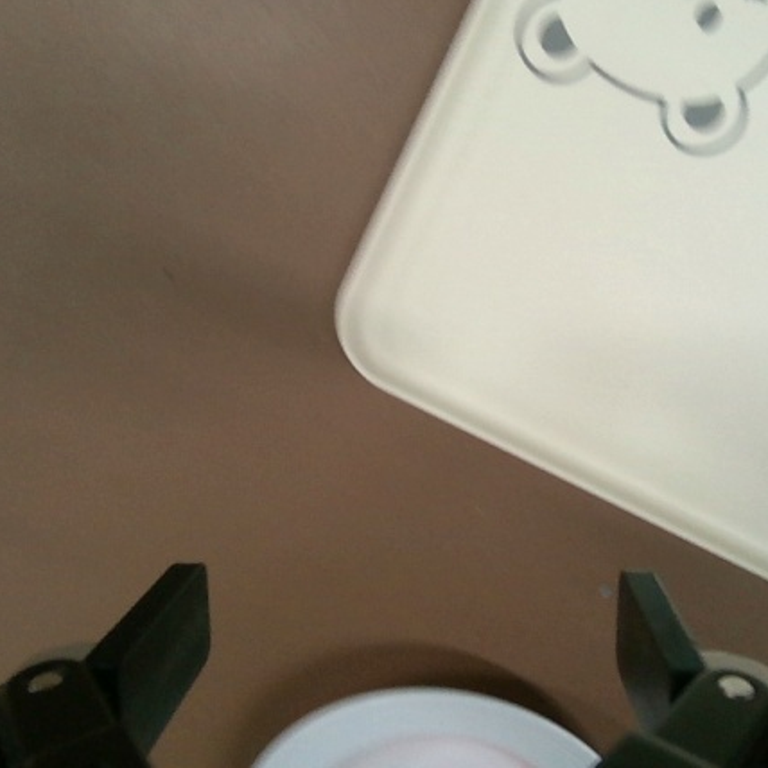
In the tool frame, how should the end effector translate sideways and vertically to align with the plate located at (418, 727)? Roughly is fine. 0.01 metres left; 0.14 metres down
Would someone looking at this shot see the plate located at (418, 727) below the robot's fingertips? yes
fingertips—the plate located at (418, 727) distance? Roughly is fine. 0.22 metres
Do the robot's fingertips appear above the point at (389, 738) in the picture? yes
